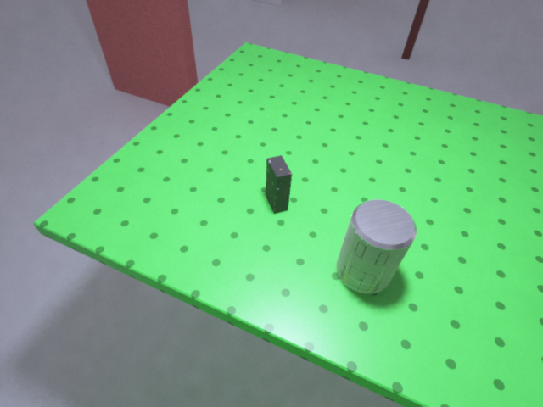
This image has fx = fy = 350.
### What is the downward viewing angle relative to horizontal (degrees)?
~48 degrees

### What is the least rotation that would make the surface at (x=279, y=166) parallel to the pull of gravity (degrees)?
~90 degrees

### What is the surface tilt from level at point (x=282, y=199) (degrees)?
~90 degrees

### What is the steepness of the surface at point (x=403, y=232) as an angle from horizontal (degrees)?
~0 degrees

